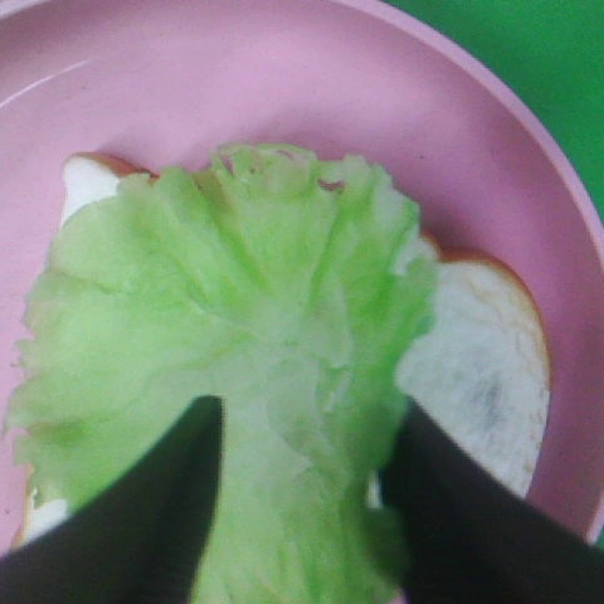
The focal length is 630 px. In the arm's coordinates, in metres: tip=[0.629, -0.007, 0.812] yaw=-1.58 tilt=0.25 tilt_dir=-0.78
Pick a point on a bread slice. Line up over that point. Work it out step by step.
Bread slice: pixel (478, 371)
Spot straight below the gripper: (302, 443)
Gap right in the image ≈ 0.052 m
Gap up in the image ≈ 0.001 m
Image right, in the arm's axes = (cos(yaw), sin(yaw)) = (cos(-1.58), sin(-1.58)) = (-0.009, -1.000)
Image up, in the arm's axes = (-sin(yaw), cos(yaw)) = (1.000, -0.009)
Move = gap right × image right + gap up × image up = 0.052 × (-0.009, -1.000) + 0.001 × (1.000, -0.009) = (0.001, -0.052) m
New position = tip + move = (0.629, -0.007) + (0.001, -0.052) = (0.630, -0.059) m
Distance to move = √(0.001² + (-0.052)²) = 0.052 m
Lined up to begin with (within 0.02 m)? 0.052 ≥ 0.02, so no
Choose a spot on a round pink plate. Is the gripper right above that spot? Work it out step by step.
Round pink plate: pixel (154, 82)
Spot straight below the gripper: (302, 443)
Gap right in the image ≈ -0.027 m
Gap up in the image ≈ 0.072 m
Image right, in the arm's axes = (cos(yaw), sin(yaw)) = (cos(-1.58), sin(-1.58)) = (-0.009, -1.000)
Image up, in the arm's axes = (-sin(yaw), cos(yaw)) = (1.000, -0.009)
Move = gap right × image right + gap up × image up = -0.027 × (-0.009, -1.000) + 0.072 × (1.000, -0.009) = (0.072, 0.026) m
New position = tip + move = (0.629, -0.007) + (0.072, 0.026) = (0.701, 0.019) m
Distance to move = √(0.072² + 0.026²) = 0.077 m
Lined up (within 0.02 m)? 0.077 ≥ 0.02, so no
